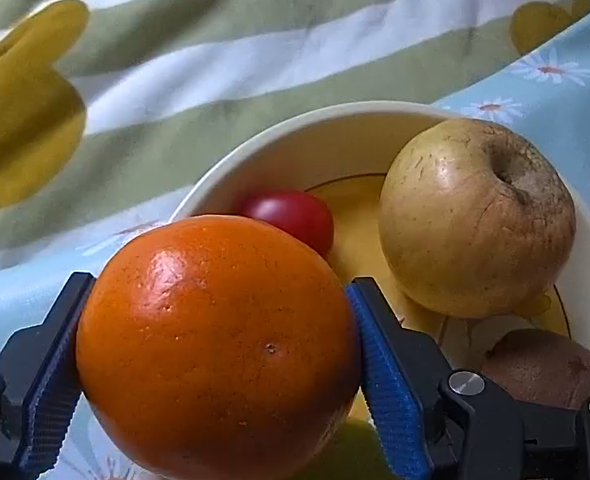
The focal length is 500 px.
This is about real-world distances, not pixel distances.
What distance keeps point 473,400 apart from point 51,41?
0.454 meters

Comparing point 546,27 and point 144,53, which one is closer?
point 144,53

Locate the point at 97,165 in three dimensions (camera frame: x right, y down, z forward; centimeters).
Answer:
(-16.1, -5.9, 38.5)

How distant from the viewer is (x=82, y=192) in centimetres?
37.6

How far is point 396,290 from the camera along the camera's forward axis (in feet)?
0.635

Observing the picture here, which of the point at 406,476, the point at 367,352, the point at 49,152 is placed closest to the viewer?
the point at 406,476

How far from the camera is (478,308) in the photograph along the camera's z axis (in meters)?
0.157

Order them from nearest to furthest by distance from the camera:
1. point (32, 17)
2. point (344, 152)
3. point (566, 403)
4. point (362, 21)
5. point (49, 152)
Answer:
point (566, 403) < point (344, 152) < point (49, 152) < point (32, 17) < point (362, 21)

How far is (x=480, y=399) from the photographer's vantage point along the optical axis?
7.9 centimetres

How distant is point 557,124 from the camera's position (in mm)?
257

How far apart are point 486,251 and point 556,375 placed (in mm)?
59

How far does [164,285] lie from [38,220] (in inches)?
12.91

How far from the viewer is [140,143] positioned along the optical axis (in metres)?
0.402

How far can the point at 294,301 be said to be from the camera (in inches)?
3.56

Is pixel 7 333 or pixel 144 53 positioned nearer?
pixel 7 333

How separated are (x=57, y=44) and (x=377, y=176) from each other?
34.5 centimetres

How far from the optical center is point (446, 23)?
0.516 m

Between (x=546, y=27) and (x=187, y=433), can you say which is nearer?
(x=187, y=433)

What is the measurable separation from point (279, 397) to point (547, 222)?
0.348ft

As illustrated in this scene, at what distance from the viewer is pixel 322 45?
49.3cm

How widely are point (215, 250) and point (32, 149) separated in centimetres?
35.6

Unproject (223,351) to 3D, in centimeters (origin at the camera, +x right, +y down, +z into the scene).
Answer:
(-1.1, 1.8, 8.1)

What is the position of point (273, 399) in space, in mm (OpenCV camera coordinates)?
(-3, 27, 82)
